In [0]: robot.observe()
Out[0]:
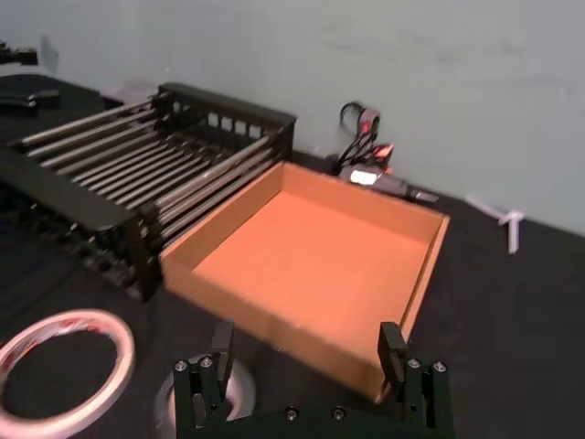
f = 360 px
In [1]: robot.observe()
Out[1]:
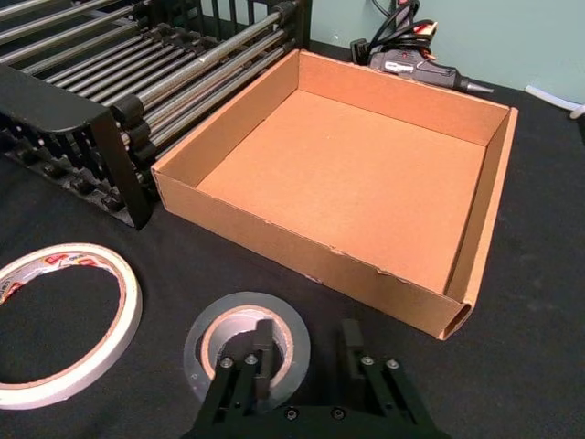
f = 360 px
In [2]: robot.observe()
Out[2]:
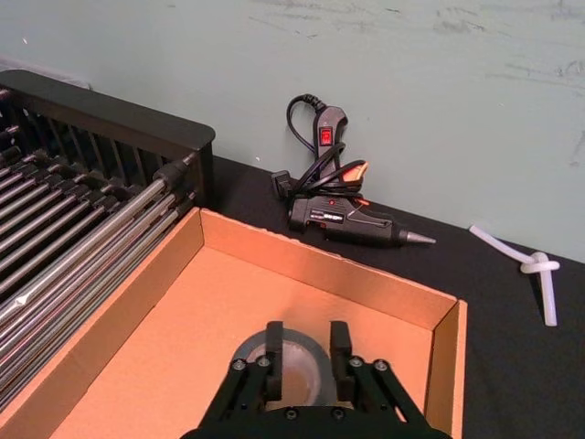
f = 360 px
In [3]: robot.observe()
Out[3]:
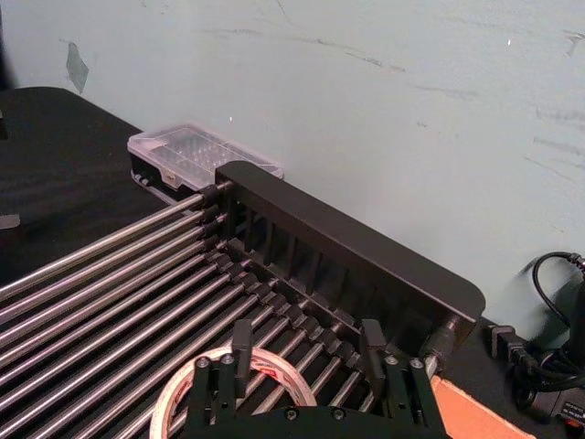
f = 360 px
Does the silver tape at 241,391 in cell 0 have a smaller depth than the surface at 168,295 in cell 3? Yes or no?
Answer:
Yes.
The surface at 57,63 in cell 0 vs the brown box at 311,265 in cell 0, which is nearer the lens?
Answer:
The brown box at 311,265 in cell 0.
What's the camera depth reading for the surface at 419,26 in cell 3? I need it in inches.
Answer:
Around 9.9 inches.
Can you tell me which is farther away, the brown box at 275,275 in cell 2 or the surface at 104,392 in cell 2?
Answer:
The brown box at 275,275 in cell 2.
